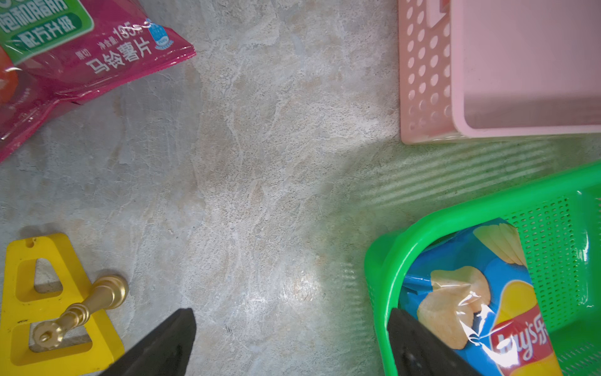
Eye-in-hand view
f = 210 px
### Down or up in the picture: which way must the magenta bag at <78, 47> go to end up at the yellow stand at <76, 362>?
down

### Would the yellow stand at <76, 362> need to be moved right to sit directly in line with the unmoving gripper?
Yes

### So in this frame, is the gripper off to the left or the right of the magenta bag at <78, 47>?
right

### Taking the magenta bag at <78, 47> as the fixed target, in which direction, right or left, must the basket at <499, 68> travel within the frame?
left

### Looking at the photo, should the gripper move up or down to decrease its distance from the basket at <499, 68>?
up

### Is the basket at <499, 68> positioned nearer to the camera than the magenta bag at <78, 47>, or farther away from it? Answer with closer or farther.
farther

